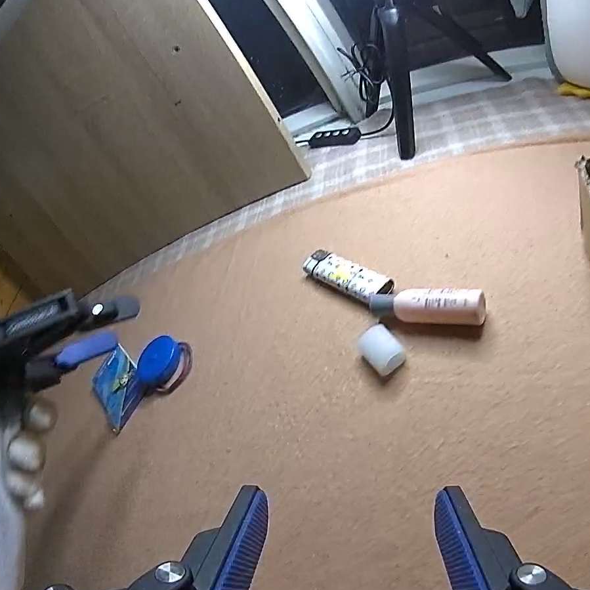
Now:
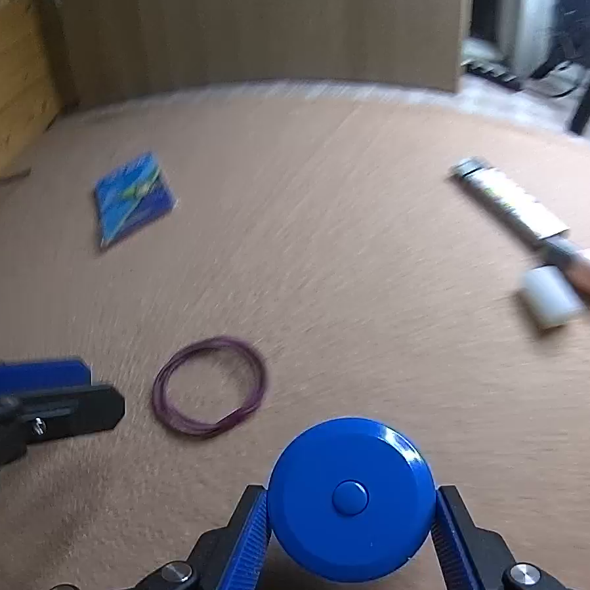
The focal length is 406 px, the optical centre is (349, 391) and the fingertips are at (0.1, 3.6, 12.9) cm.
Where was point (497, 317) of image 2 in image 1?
[351, 383]
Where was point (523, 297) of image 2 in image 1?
[365, 358]
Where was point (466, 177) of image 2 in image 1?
[313, 273]
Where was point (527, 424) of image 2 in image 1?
[384, 456]
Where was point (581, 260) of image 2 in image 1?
[398, 304]
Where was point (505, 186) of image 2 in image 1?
[339, 266]
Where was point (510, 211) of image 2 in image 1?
[347, 287]
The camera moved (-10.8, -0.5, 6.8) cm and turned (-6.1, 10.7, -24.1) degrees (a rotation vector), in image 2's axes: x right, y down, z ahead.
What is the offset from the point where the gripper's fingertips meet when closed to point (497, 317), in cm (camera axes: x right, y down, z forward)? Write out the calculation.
In image 1: (351, 383)
Lens distortion: small
Without the rotation = (351, 383) rotated by (6.1, -10.7, 24.1) degrees = (289, 326)
Parallax in x = 289 − 497 = -208 px
Pixels from centre = 289 − 349 = -60 px
Depth = (focal length × move right − pixels from centre × move ahead) ÷ parallax = (406 × (-10.8) − (-60) × 6.8) ÷ (-208) = (-4384.8 − (-408)) ÷ (-208) = -3976.8 ÷ (-208) = 19.1 cm
Right of the camera ≈ 7.4 cm
Down from the camera ≈ -3.7 cm
Offset = (right, down, depth) − fingertips = (7.4, -3.7, 19.1) − (0.1, 3.6, 12.9) = (7.3, -7.3, 6.2) cm
Between the fingers? no
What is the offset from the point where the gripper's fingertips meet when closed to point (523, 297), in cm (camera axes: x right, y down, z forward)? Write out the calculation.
In image 1: (365, 358)
Lens distortion: noticeable, but triangulation still works here
Without the rotation = (365, 358) rotated by (6.1, -10.7, 24.1) degrees = (312, 308)
Parallax in x = 312 − 523 = -211 px
Pixels from centre = 312 − 349 = -37 px
Depth = (focal length × move right − pixels from centre × move ahead) ÷ parallax = (406 × (-10.8) − (-37) × 6.8) ÷ (-211) = (-4384.8 − (-251.6)) ÷ (-211) = -4133.2 ÷ (-211) = 19.6 cm
Right of the camera ≈ 9.2 cm
Down from the camera ≈ -5.0 cm
Offset = (right, down, depth) − fingertips = (9.2, -5.0, 19.6) − (0.1, 3.6, 12.9) = (9.1, -8.6, 6.7) cm
Between the fingers? no
